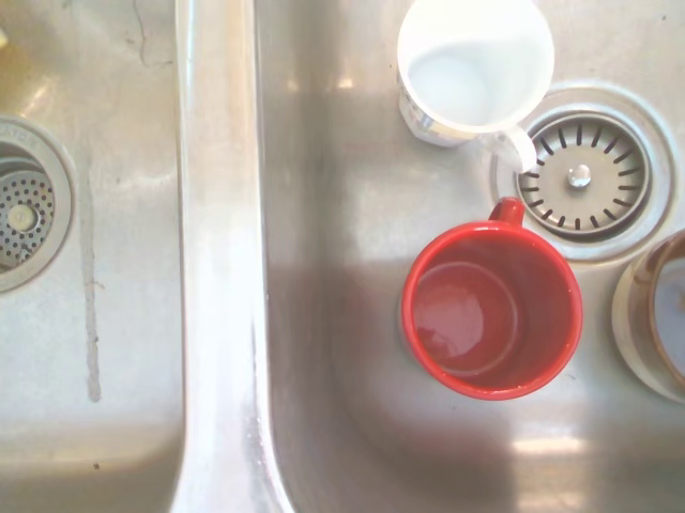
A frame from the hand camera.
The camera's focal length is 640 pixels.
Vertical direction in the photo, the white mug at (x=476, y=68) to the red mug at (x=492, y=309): down.
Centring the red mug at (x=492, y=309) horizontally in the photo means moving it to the left.
